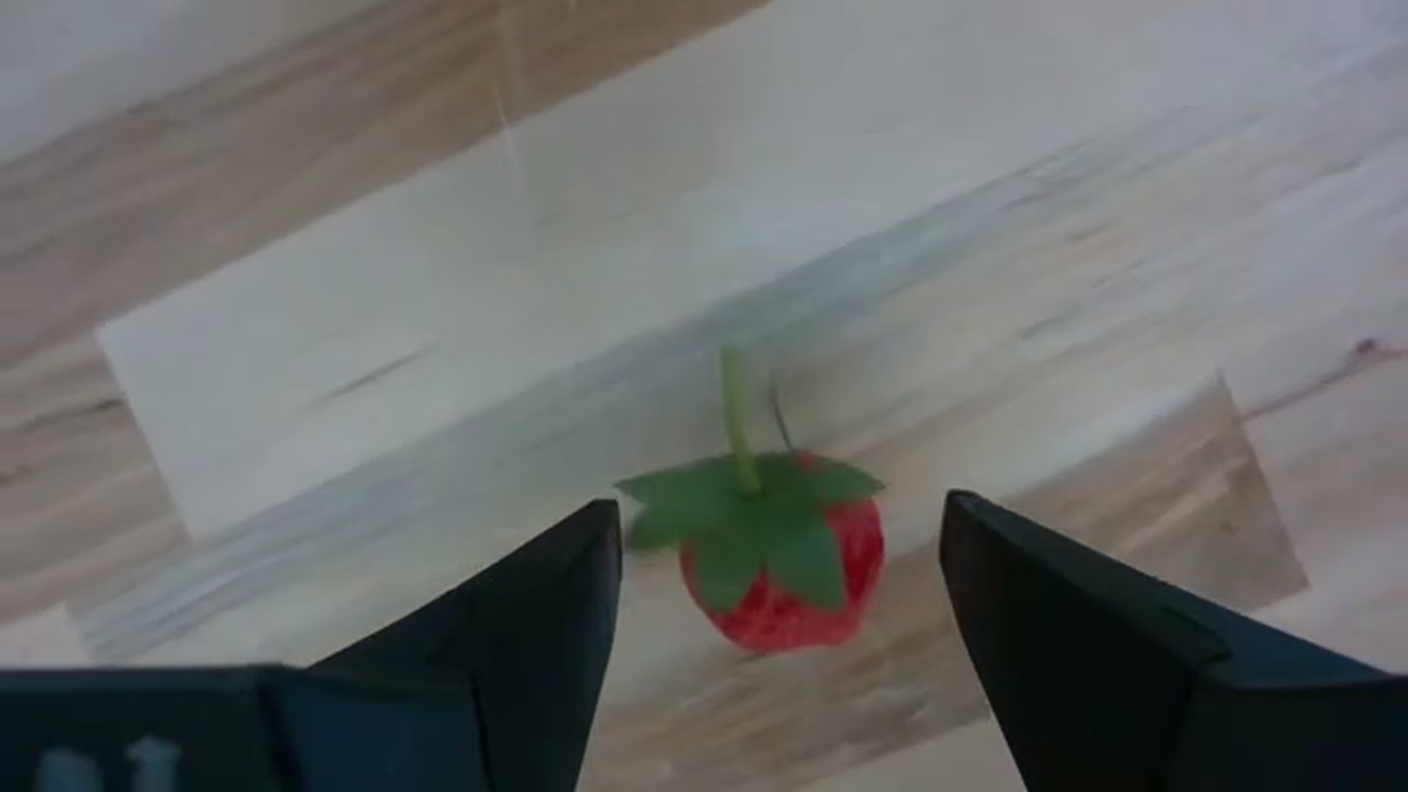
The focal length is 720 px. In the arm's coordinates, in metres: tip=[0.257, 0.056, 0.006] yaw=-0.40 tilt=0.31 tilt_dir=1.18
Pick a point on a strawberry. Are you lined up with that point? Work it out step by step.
Strawberry: at (775, 562)
Spot straight below the gripper: (773, 520)
Error right in the image ~ 0.000 m
Error up in the image ~ -0.006 m
Image right, in the arm's axes = (cos(yaw), sin(yaw)) = (cos(-0.40), sin(-0.40)) = (0.921, -0.389)
Image up, in the arm's axes = (-sin(yaw), cos(yaw)) = (0.389, 0.921)
Move = error right * image right + error up * image up = 0.000 * (0.921, -0.389) + (-0.006) * (0.389, 0.921) = (-0.002, -0.006) m
Target = tip + move = (0.257, 0.056) + (-0.002, -0.006) = (0.255, 0.050) m
Length of the move = sqrt((-0.002)**2 + (-0.006)**2) = 0.006 m
Lined up (within 0.02 m)? 0.006 < 0.02, so yes
